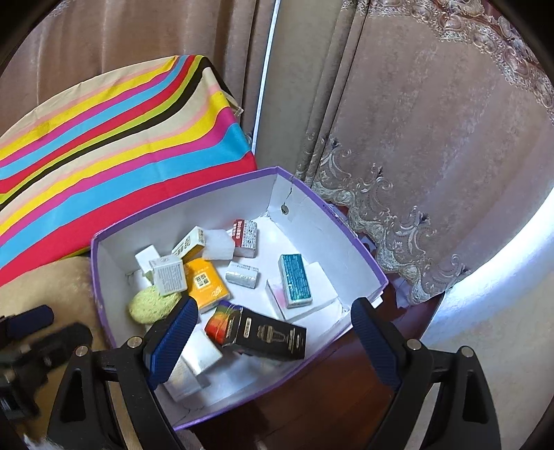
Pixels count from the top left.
[request] Between the rainbow roll seen at (220,322) and the black carton seen at (270,334), which is nearer the lens?
[reply] black carton
[request] Need depth of the purple-rimmed white cardboard box seen at (364,249) from the camera. Answer in cm. Roughly is fine. Number only.
[reply] 25
[request] The white cube carton seen at (168,275) is how far from the camera in cm? Roughly is fine. Number only.
[reply] 24
[request] Depth of pixel (386,300) from the viewer in cm? Roughly is fine. Number only.
[reply] 102
[request] Can you tell me whether the striped cloth seen at (121,138) or the teal carton seen at (294,280) is closer to the camera?
[reply] teal carton
[request] What's the camera depth reading for the orange carton seen at (208,287) in cm? Roughly is fine. Number only.
[reply] 28
